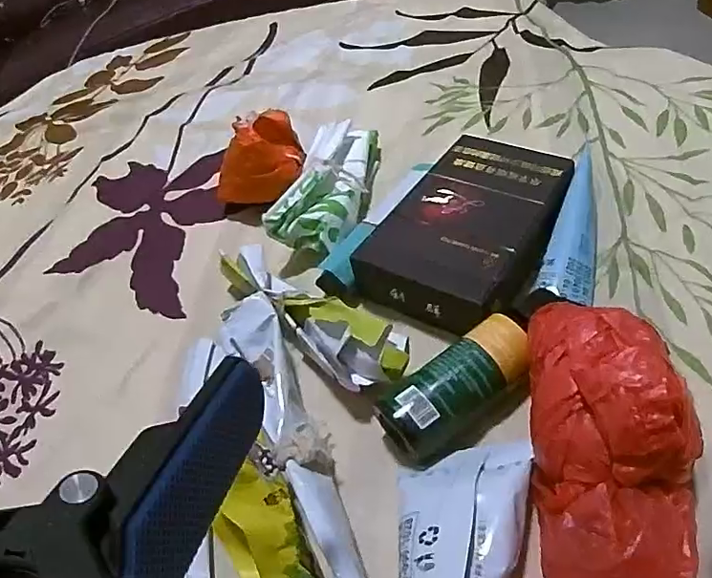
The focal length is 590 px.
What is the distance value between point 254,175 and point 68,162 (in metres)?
0.196

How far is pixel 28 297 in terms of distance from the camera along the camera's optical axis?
27.5 centimetres

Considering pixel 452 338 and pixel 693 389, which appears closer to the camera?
pixel 693 389

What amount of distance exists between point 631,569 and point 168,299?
0.209 meters

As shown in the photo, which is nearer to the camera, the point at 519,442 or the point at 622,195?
the point at 519,442

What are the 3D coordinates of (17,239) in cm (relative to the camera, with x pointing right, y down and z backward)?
(-21.3, -2.1, -32.0)

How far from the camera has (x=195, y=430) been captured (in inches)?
3.79

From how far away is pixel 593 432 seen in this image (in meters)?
0.135

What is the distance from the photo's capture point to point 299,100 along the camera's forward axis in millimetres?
348

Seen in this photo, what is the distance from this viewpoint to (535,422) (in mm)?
153

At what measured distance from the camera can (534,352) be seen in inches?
6.37

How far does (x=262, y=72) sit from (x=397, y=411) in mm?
340

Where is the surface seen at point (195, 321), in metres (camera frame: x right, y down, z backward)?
(-0.068, 0.015, -0.242)

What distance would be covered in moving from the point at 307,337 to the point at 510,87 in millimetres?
201

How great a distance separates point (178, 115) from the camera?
374 mm

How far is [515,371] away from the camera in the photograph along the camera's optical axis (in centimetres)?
17.5

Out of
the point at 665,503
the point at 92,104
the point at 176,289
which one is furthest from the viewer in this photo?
the point at 92,104
